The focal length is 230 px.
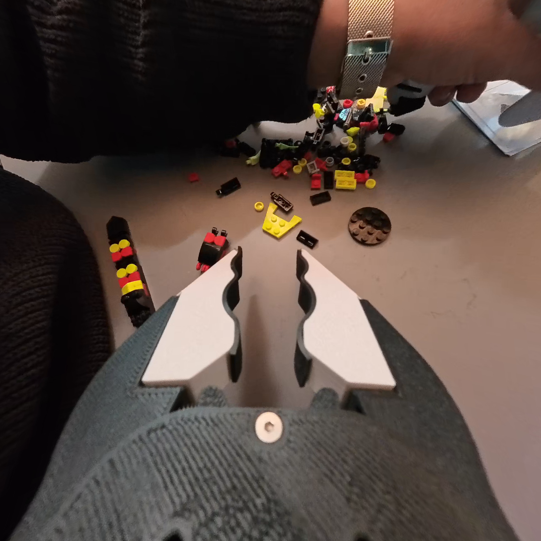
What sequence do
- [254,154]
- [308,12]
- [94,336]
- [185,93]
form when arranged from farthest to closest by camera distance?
[254,154] → [94,336] → [185,93] → [308,12]

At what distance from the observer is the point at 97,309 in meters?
0.180

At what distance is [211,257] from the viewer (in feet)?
0.578

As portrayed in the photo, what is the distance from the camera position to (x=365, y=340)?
0.245 feet

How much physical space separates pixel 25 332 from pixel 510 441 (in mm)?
308

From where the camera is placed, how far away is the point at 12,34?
0.126 metres

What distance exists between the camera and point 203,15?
0.403 feet

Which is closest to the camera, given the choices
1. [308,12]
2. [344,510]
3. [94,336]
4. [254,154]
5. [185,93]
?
[344,510]

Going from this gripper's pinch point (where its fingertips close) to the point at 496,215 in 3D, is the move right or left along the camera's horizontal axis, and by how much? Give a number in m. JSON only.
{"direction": "right", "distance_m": 0.174}

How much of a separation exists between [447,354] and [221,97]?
0.755ft

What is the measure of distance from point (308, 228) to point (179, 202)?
0.389 feet

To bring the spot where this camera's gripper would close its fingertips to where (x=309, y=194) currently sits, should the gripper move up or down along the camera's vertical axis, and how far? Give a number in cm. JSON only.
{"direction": "up", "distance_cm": 5.1}

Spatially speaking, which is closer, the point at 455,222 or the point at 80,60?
the point at 80,60

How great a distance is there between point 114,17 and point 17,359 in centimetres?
20.7

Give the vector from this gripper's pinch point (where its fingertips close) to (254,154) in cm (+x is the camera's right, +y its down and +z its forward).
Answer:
(-1.5, -9.4, 6.0)

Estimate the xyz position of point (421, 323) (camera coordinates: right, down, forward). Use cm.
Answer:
(10.5, 3.7, 15.8)

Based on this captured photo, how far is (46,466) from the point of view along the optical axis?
13.7 centimetres

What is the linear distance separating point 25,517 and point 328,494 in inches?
2.23

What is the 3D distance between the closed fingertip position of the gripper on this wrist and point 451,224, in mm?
144

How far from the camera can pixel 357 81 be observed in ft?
0.475

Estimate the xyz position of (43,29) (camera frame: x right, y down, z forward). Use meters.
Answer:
(-0.123, -0.131, 0.123)

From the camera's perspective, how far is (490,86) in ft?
0.681

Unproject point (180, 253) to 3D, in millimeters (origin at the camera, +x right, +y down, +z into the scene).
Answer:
(-76, -15, 191)

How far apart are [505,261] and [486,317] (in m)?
0.046

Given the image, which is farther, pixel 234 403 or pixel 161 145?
pixel 161 145

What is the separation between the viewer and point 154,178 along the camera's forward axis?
216 mm

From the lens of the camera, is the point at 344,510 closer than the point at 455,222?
Yes
